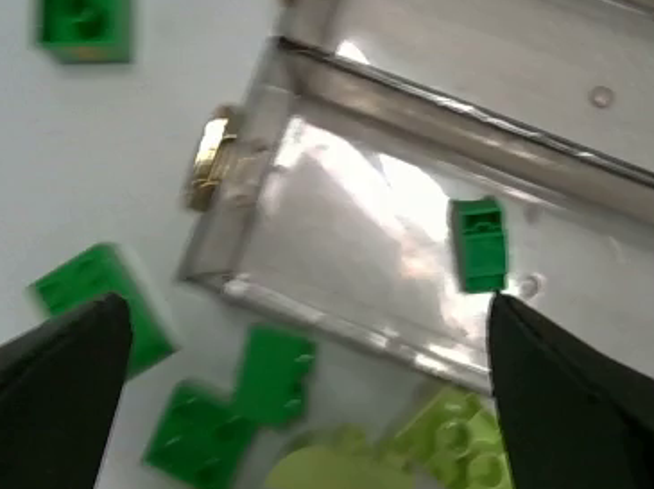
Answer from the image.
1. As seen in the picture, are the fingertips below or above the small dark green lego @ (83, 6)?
Below
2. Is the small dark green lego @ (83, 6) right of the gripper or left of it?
Left
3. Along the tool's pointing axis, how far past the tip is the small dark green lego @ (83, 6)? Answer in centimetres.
Around 15.1 centimetres
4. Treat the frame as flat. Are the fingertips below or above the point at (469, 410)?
Above
